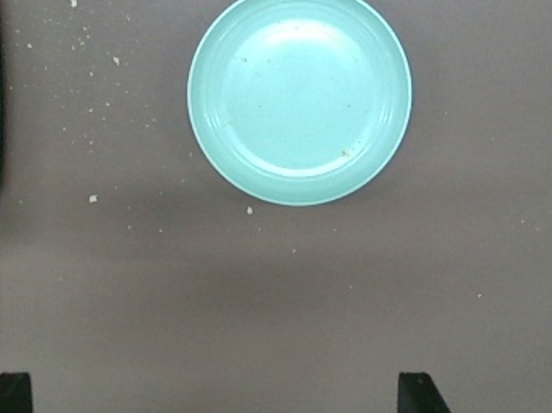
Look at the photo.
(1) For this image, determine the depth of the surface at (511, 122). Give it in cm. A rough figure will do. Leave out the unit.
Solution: 57
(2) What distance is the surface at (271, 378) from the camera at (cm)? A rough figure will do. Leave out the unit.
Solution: 64
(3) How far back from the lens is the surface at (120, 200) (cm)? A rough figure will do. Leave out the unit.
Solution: 59
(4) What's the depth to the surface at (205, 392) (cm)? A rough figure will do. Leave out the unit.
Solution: 64
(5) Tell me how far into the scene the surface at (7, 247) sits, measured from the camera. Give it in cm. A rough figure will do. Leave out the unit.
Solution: 61
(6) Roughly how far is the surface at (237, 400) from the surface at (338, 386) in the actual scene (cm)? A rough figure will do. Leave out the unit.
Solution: 10
